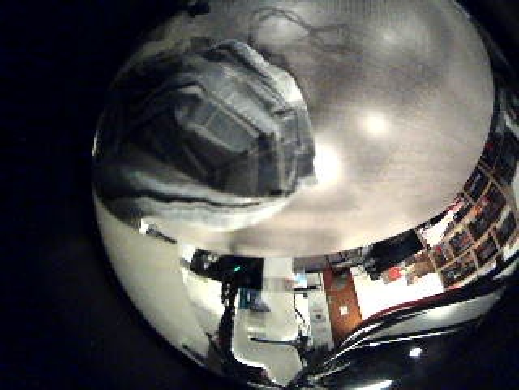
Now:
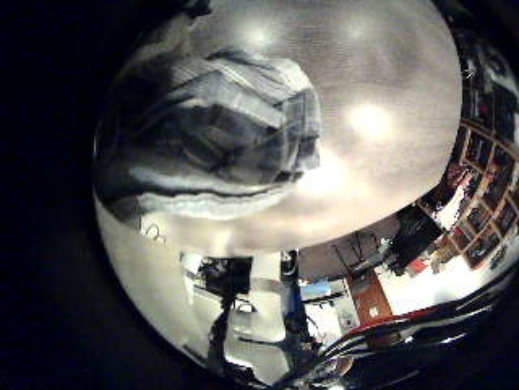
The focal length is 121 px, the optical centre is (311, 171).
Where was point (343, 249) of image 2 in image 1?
hidden
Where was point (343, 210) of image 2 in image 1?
[386, 227]
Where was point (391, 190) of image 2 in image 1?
[421, 214]
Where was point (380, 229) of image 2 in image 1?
hidden
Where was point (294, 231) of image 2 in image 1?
[338, 242]
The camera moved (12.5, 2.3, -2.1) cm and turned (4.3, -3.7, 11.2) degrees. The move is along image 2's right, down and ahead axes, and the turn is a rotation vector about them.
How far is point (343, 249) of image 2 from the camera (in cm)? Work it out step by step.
Same point in image 1: hidden, so can't triangulate
Depth by eye: about 195.7 cm
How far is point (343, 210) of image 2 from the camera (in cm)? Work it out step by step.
Same point in image 1: (386, 227)
Lens distortion: too large to triangulate
Depth by eye: about 20.6 cm
